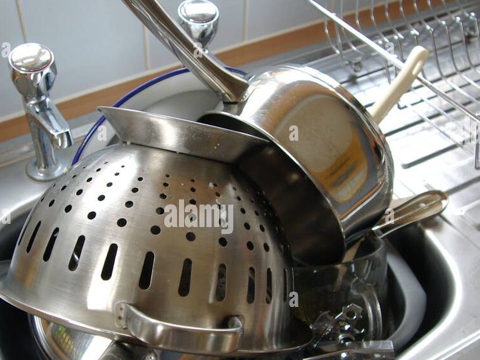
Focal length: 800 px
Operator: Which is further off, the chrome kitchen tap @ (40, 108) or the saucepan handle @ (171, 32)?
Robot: the chrome kitchen tap
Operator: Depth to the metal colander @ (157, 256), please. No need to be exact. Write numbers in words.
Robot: fifty-nine centimetres
